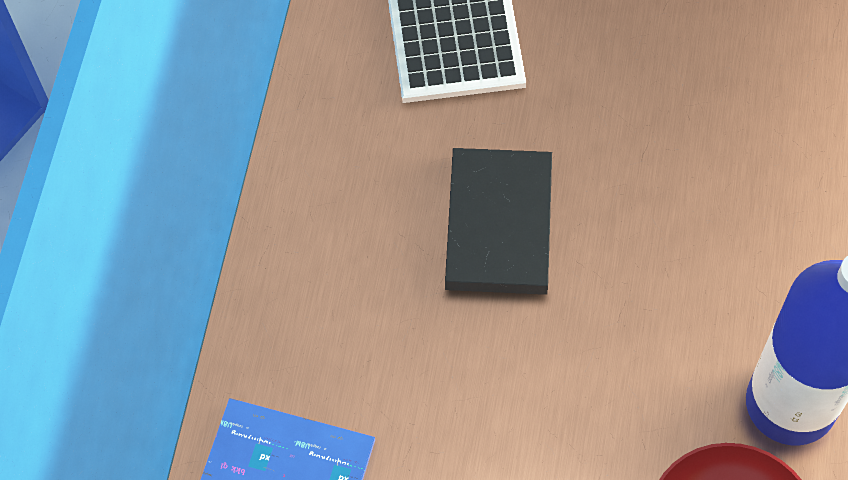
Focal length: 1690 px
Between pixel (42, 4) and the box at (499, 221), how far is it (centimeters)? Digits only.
125
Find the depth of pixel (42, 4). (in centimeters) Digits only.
266
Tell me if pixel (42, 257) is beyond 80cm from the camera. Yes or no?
Yes
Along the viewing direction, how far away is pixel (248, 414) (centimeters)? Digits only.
162
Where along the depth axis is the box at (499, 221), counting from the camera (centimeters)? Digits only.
168
